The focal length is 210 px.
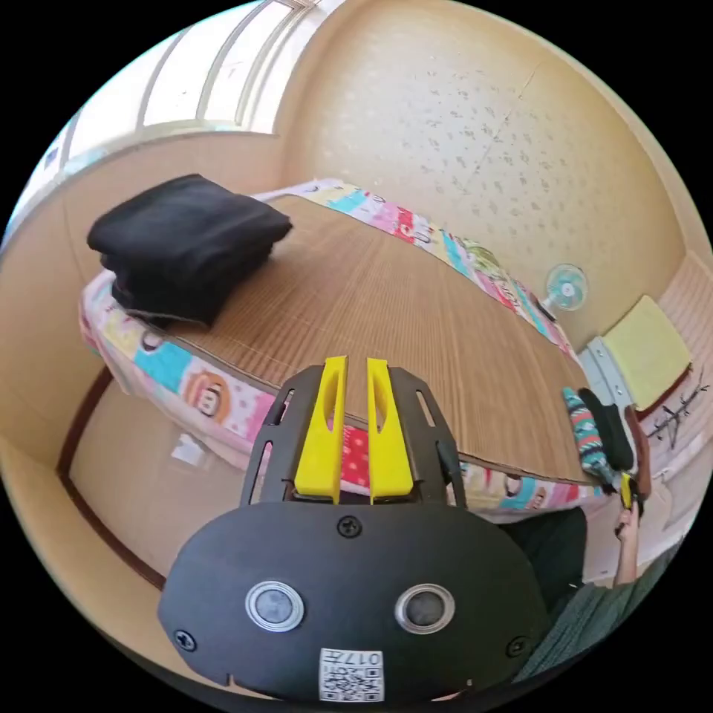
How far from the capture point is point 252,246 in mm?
294

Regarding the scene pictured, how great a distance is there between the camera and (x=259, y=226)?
29.0 cm
